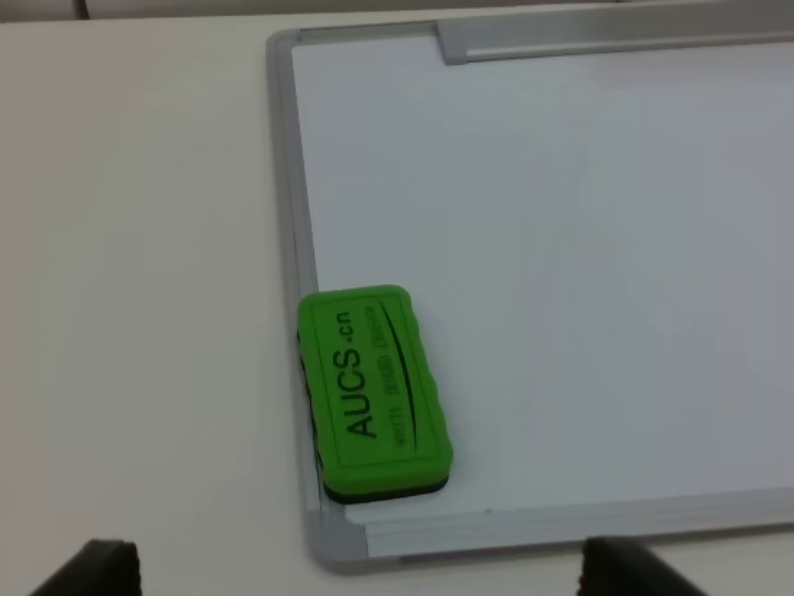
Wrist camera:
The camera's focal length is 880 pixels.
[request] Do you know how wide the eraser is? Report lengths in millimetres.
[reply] roughly 59 mm
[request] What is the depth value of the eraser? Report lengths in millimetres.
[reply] The depth is 404 mm.
